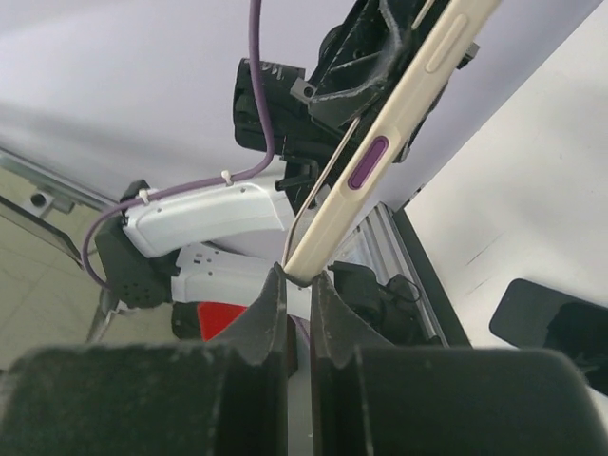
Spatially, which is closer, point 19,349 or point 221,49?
point 221,49

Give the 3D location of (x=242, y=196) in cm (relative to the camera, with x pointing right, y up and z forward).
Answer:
(-5.8, 3.4, 34.4)

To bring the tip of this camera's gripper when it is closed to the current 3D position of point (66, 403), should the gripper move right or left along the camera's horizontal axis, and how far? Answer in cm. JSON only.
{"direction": "left", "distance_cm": 1.9}

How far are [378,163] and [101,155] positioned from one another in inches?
27.55

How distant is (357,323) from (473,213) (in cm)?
50.4

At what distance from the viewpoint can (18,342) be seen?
210.2 centimetres

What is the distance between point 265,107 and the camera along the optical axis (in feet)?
0.906

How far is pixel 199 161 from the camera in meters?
0.694

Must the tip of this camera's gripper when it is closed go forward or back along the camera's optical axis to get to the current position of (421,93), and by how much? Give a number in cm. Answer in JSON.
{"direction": "back", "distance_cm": 3.9}

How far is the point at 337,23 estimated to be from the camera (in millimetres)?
571

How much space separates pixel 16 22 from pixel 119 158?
236 millimetres

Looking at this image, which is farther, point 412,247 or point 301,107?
point 412,247

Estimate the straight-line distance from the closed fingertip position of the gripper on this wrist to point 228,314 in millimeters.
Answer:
747

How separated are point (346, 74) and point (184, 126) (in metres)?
0.524

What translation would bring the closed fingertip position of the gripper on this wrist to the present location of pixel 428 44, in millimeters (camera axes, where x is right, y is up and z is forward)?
(37, 72, -43)

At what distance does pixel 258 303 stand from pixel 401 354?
7.4cm

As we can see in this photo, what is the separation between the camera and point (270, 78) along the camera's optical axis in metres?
0.275

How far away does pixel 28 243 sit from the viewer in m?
2.334

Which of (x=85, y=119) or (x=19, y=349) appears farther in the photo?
(x=19, y=349)

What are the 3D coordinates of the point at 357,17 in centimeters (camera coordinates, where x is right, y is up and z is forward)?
(3.0, 12.2, 20.8)

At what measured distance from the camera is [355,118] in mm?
189

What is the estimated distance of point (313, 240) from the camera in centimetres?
12.5

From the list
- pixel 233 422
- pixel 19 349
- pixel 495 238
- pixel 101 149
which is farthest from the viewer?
pixel 19 349

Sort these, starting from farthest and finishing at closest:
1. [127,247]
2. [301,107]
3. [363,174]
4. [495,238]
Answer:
1. [495,238]
2. [127,247]
3. [301,107]
4. [363,174]

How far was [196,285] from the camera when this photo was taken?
43.1 cm

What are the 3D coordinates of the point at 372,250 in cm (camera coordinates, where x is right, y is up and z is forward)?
(13.0, -3.3, 71.5)

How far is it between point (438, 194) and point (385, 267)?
6.08 inches
